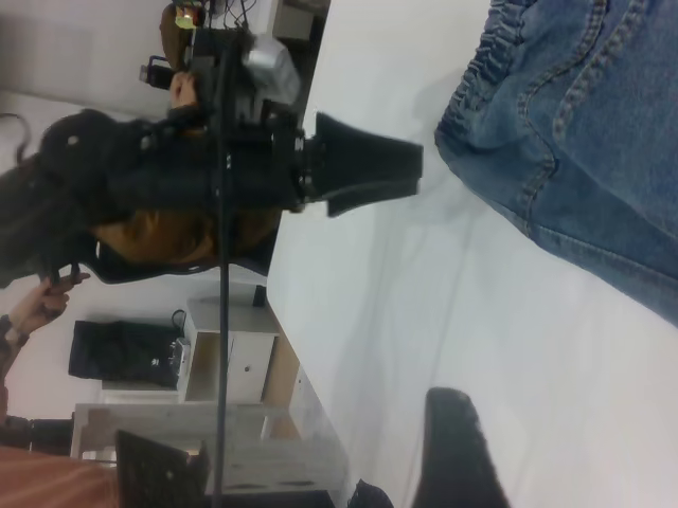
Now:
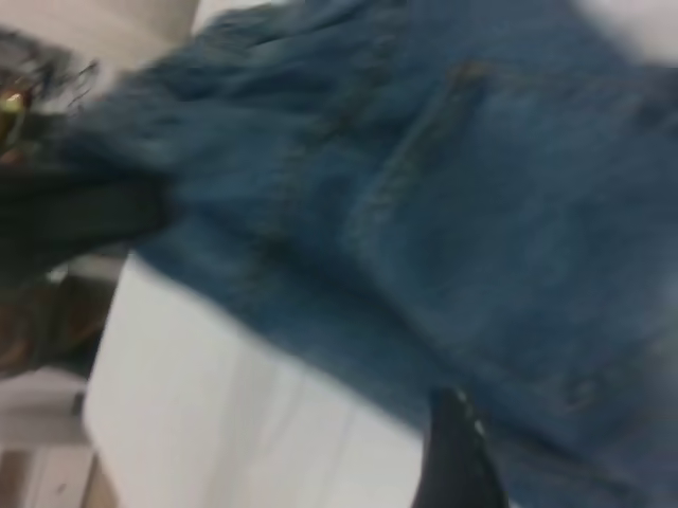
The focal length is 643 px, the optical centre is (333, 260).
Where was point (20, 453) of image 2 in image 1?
[214, 338]
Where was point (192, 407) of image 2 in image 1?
[356, 284]
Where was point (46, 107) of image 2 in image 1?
[215, 23]
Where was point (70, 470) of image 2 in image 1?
[255, 354]
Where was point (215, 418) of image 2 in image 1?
[376, 292]
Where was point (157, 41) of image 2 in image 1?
out of view
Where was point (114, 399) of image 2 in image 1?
[291, 281]
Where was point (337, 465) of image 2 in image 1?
[482, 326]
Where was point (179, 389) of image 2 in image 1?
[345, 270]
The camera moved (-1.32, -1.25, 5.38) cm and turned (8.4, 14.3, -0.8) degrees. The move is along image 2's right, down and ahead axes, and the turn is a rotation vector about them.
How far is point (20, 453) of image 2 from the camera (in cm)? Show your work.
Match in image 1: (214, 338)
Lens distortion: small
Without the rotation = (214, 338) rotated by (-8.4, -14.3, 0.8) degrees = (27, 445)
Parallax in y = 445 − 453 = -8 px, too small to triangulate
Depth by eye ≈ 259.6 cm
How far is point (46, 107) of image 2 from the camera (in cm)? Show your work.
Match in image 1: (215, 23)
Lens distortion: small
Without the rotation = (215, 23) rotated by (-8.4, -14.3, 0.8) degrees = (49, 109)
Parallax in x = 49 − 46 = 3 px, too small to triangulate
Depth by eye ≈ 190.0 cm
